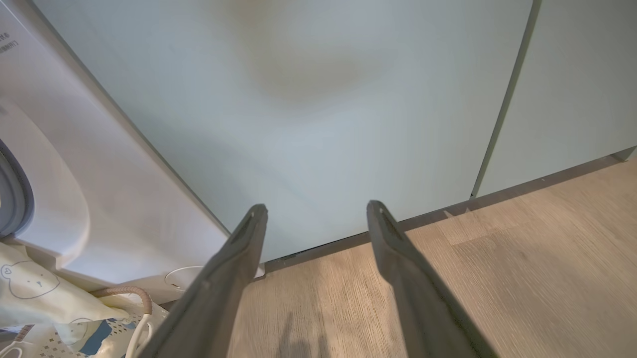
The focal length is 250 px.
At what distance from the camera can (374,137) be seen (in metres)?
0.31

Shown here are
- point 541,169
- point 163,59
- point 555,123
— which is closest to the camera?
point 163,59

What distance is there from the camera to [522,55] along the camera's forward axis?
26.6 cm

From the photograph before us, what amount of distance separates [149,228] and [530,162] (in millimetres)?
626

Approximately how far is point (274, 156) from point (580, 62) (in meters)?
0.41

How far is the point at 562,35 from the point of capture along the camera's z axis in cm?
25.8

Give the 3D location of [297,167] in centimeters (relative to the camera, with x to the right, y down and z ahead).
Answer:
(-2.7, -1.6, 31.3)

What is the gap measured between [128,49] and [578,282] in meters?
0.70

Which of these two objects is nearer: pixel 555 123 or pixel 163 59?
pixel 163 59

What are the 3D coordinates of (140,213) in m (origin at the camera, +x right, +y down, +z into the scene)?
(-0.233, 0.043, 0.311)

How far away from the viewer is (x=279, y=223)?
38.7 centimetres

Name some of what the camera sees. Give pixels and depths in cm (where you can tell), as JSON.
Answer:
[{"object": "white handle", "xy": [141, 328], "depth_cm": 34.9}, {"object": "line-drawn bear", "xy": [24, 283]}, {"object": "white washer", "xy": [125, 199], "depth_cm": 29.1}]

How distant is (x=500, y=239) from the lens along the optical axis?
1.591 feet

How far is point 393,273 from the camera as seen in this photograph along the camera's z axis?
0.08 m

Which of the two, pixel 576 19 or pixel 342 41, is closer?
pixel 342 41

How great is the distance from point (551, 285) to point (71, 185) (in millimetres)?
733

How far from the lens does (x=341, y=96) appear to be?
0.26m

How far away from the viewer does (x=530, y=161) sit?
416 millimetres
